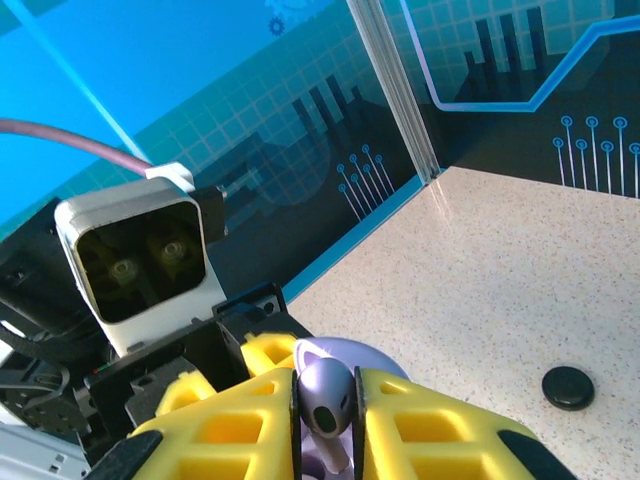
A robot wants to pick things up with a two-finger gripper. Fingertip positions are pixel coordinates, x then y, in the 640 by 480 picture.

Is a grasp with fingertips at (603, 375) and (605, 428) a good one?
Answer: No

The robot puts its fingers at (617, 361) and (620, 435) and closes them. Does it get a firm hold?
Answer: No

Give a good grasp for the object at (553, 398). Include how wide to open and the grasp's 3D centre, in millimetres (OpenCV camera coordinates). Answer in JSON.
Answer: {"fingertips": [[533, 392], [606, 390]], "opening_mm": 69, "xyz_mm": [270, 162, 425]}

